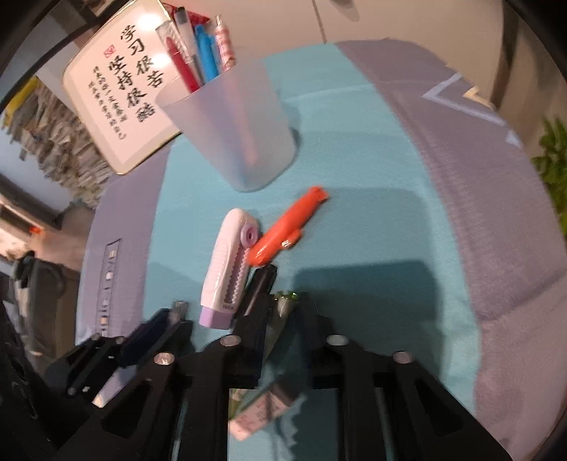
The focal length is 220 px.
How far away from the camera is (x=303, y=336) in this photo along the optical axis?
8.3 cm

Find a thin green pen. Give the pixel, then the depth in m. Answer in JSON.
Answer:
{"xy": [286, 300], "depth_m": 0.117}

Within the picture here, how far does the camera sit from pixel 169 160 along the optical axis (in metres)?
0.23

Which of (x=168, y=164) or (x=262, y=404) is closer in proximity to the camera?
(x=262, y=404)

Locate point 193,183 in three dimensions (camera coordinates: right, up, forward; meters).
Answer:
(-0.087, 0.058, 0.198)

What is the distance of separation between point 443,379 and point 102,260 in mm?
356

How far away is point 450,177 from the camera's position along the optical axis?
0.12m

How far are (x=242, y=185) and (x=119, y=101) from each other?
0.806 ft

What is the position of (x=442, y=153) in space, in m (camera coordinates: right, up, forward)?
(0.130, 0.072, 0.131)

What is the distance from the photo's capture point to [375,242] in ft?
0.42

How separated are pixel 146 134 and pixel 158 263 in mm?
192

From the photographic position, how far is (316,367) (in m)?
0.07

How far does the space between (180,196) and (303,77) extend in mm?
207

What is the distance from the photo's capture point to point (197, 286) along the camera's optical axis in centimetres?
15.4

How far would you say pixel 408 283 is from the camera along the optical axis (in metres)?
0.11

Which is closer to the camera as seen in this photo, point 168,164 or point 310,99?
point 310,99

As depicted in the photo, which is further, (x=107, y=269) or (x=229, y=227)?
(x=107, y=269)

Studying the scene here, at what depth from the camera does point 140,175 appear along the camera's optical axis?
0.797 feet
